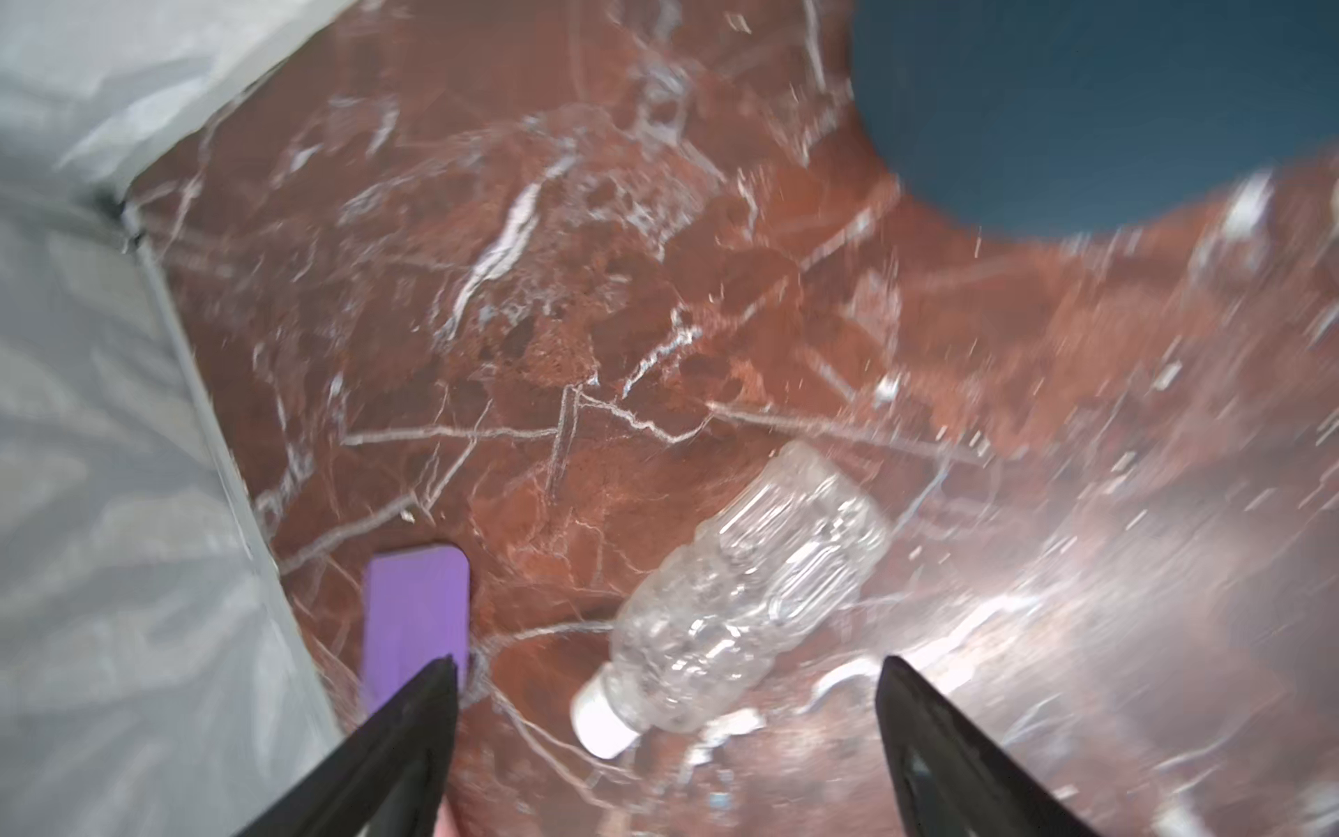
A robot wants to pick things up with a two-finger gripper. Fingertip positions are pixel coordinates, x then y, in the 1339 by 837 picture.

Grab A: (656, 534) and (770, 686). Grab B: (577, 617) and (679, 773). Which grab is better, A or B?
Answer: A

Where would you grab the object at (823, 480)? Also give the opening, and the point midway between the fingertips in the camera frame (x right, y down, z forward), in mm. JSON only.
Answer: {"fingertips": [[652, 535], [777, 683]], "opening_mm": 83, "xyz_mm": [22, 84, 218]}

